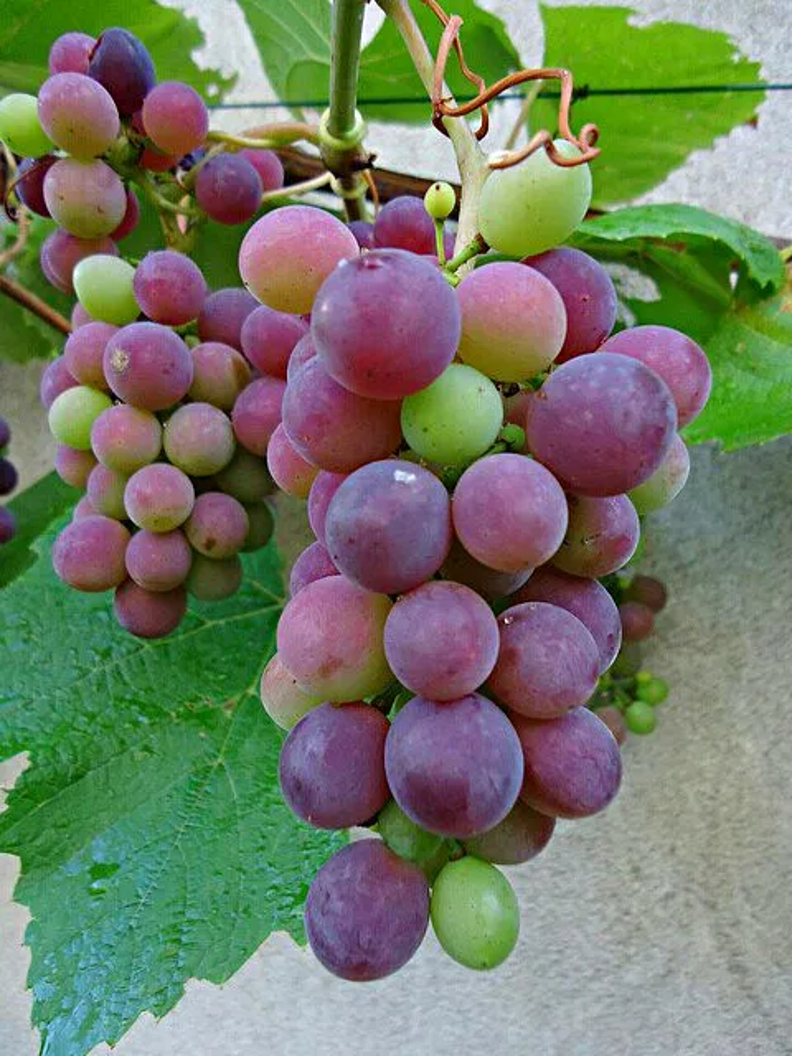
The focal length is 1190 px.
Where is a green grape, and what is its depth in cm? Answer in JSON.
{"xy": [533, 203], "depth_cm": 18.0}
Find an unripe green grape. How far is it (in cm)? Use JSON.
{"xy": [476, 913], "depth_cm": 17.8}
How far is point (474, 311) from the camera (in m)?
0.177
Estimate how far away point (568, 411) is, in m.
0.170
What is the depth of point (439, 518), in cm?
17.0
